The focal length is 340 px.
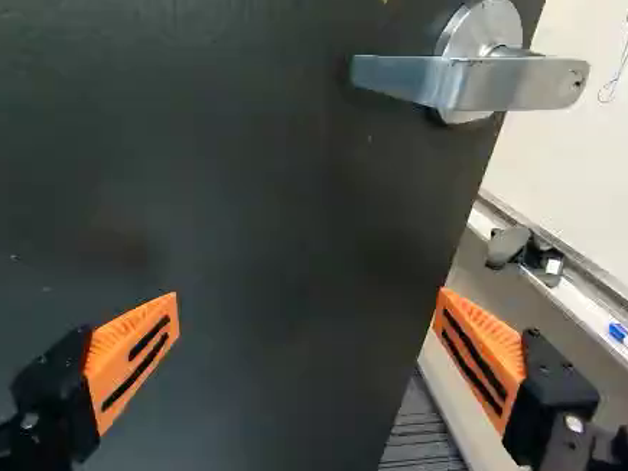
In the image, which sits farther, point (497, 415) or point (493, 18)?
point (493, 18)

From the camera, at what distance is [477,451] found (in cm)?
94.6

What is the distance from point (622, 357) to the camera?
510 mm

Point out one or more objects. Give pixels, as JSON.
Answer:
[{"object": "handle", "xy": [488, 83]}]

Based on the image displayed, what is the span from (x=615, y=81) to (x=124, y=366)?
756 millimetres

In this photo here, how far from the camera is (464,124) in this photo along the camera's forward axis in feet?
0.839

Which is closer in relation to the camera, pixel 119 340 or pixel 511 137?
pixel 119 340

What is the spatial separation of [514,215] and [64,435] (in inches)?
31.77

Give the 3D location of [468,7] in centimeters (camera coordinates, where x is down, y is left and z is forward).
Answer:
(-13.9, -9.4, 20.8)

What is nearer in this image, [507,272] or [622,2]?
[622,2]

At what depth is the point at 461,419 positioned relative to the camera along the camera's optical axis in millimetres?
1010

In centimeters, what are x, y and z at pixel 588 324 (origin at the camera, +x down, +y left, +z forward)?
(13.9, -42.9, 56.3)

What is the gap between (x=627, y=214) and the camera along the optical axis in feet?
1.782

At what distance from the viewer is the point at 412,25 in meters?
0.199

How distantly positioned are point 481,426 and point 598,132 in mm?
758

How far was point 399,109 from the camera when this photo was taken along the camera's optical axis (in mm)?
224

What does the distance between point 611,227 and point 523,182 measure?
19.2 centimetres

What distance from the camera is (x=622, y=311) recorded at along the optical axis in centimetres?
55.1
